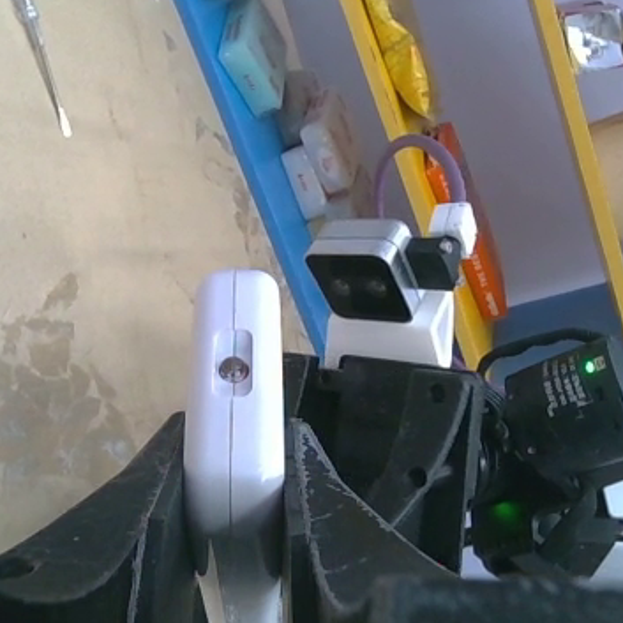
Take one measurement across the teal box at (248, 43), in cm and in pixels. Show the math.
True size ≈ 8.7 cm
Edge pixels: (229, 13), (281, 96)
Apparent size = √((281 - 229)² + (96 - 13)²) = 98 px
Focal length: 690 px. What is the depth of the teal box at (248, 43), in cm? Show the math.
Depth = focal length · true size / apparent size = 690 · 8.7 / 98 = 61.3 cm
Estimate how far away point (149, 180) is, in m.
0.468
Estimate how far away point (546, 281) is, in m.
0.839
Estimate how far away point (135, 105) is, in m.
0.477
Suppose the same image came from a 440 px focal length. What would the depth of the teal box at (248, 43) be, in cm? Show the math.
Depth = focal length · true size / apparent size = 440 · 8.7 / 98 = 39.1 cm
